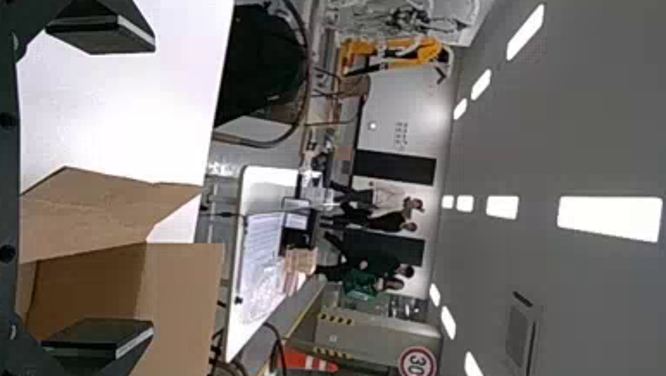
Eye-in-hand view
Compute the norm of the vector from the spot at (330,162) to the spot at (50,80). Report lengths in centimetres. 535.8 centimetres.
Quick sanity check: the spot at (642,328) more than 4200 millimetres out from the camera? No.
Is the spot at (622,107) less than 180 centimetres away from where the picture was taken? No.
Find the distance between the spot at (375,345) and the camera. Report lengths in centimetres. 779.2 centimetres.
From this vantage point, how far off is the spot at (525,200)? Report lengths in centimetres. 436.4 centimetres.
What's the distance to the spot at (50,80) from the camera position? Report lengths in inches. 12.9 inches.
